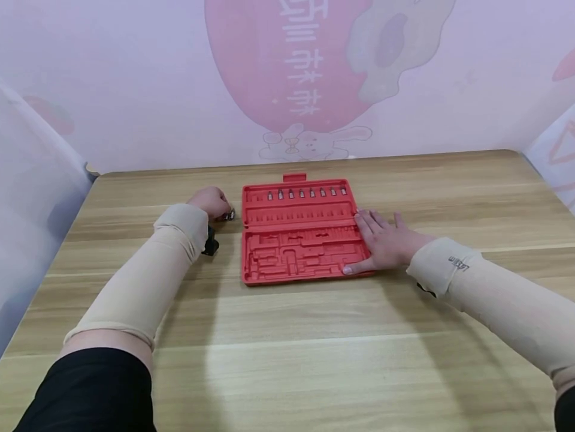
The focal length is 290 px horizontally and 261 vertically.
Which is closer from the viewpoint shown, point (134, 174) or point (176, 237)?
point (176, 237)

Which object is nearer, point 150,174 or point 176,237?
point 176,237

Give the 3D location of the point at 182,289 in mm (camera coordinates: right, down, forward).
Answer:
(-178, 139, 492)

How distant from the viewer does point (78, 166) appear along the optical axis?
2.179ft

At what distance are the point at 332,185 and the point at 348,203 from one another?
0.061 meters

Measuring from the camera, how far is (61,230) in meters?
0.573

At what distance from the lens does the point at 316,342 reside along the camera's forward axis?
1.417 ft

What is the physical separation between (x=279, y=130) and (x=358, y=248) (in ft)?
1.008

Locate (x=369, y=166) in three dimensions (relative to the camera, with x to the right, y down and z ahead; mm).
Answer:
(191, -128, 683)

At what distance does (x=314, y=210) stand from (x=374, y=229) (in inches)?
4.97

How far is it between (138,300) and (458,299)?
0.385 metres

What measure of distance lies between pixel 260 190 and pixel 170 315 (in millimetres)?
314

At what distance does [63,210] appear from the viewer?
584mm

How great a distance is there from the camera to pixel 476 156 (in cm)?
71.5

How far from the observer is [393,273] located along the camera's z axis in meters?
0.493

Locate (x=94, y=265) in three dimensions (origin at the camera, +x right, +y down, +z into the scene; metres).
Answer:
(-0.355, 0.102, 0.530)

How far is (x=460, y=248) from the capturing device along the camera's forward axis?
1.256 feet

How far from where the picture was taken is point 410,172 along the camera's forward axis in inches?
26.24

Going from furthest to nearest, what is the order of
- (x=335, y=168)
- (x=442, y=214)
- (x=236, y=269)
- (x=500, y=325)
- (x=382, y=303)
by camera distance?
(x=335, y=168)
(x=442, y=214)
(x=236, y=269)
(x=382, y=303)
(x=500, y=325)

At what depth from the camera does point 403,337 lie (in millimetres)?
436

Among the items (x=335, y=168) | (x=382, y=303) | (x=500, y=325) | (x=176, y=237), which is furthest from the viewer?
(x=335, y=168)

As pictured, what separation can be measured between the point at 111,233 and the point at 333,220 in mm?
446

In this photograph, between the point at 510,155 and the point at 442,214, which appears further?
the point at 510,155
